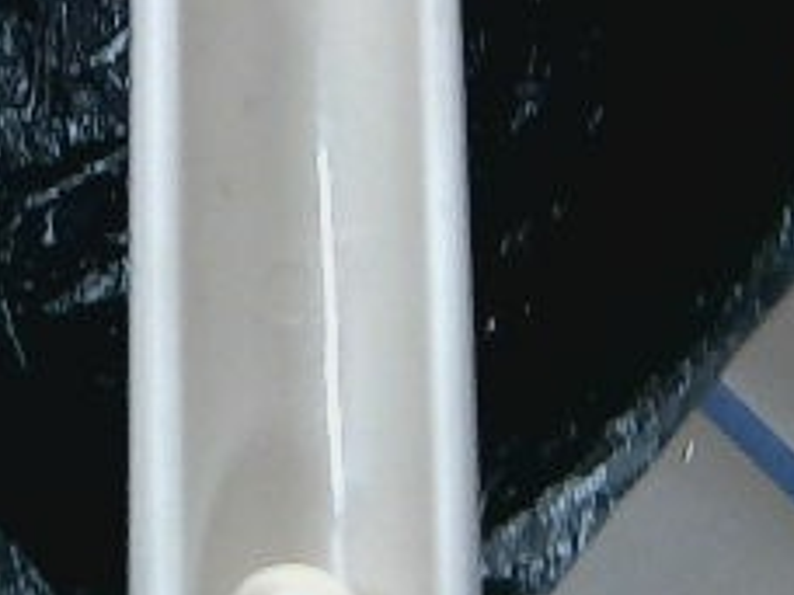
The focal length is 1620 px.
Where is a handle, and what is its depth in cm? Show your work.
Position in the image: (304, 412)
Edges: (133, 343), (467, 335)
Apparent size = √((467 - 133)² + (343 - 335)²) = 334 px
Physical size ≈ 3.1 cm
Depth = focal length · physical size / apparent size = 1620 · 3.1 / 334 = 15.0 cm
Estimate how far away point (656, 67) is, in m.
0.319
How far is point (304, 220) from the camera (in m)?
0.159
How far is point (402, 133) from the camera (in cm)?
15.4
